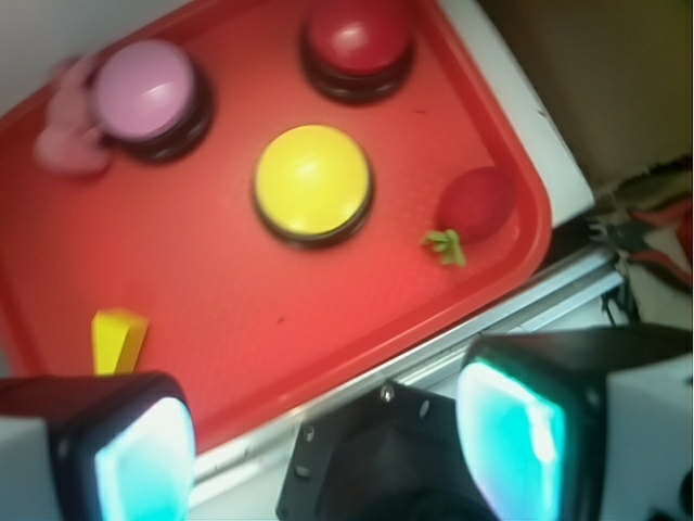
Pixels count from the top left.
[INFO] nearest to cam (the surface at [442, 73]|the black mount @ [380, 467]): the black mount @ [380, 467]
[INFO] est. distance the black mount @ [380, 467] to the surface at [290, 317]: 11 cm
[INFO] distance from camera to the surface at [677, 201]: 24 cm
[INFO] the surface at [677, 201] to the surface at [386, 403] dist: 26 cm
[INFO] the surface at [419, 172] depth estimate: 26 cm
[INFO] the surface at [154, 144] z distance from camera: 25 cm
